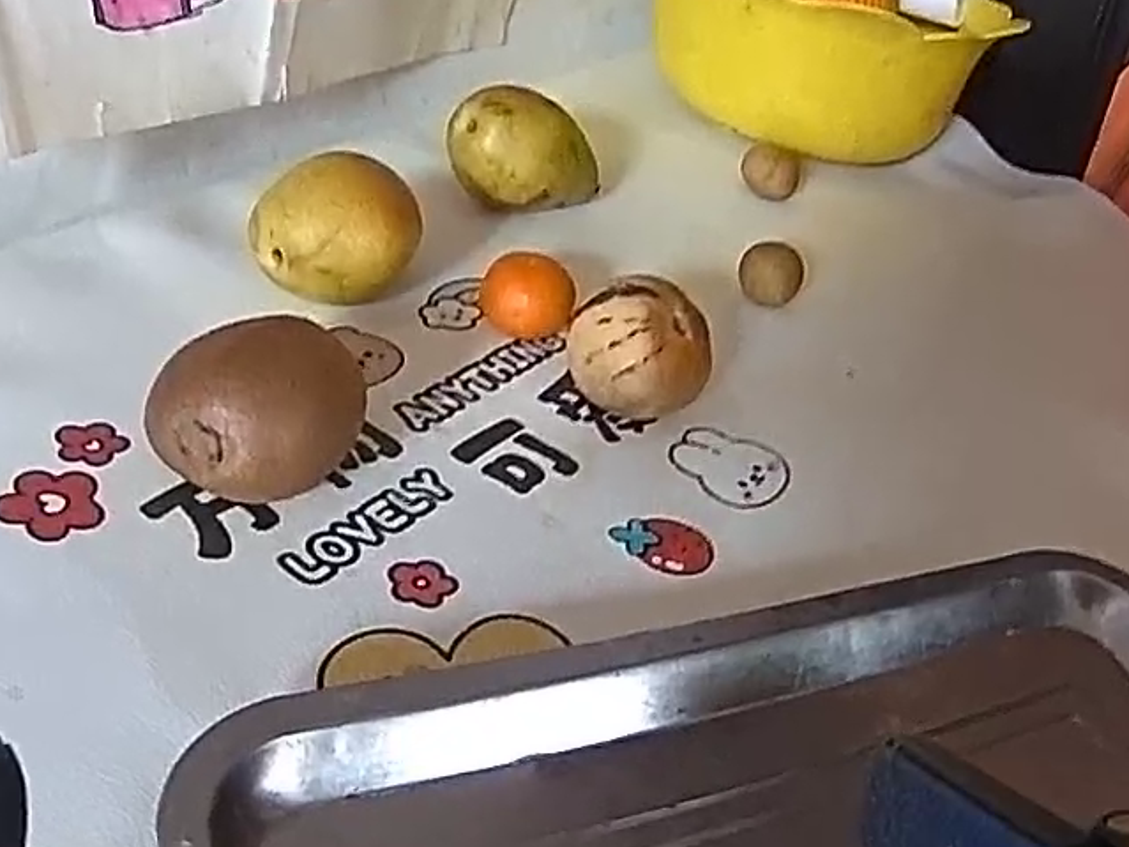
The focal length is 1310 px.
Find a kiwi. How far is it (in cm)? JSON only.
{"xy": [255, 402], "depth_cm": 35.0}
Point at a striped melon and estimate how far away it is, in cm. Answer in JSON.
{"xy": [638, 349], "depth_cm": 41.8}
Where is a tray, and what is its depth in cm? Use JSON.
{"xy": [661, 708], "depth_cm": 32.1}
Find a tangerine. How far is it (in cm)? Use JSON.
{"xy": [529, 292], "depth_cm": 46.4}
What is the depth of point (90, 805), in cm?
28.0
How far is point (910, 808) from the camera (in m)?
0.12
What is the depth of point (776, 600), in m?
0.38
